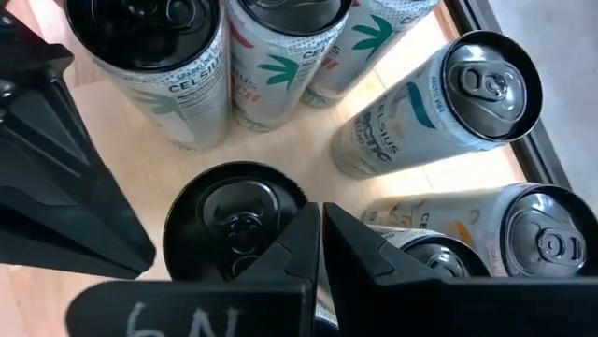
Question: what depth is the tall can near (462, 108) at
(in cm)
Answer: Roughly 13.4 centimetres.

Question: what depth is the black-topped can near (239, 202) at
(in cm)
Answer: Roughly 10.9 centimetres.

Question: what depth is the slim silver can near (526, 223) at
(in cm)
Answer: Roughly 13.3 centimetres.

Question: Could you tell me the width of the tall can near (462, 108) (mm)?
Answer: Roughly 47 millimetres.

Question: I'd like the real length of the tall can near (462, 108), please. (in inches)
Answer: Roughly 6.2 inches.

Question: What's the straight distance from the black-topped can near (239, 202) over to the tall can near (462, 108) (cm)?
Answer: Roughly 10.5 centimetres.

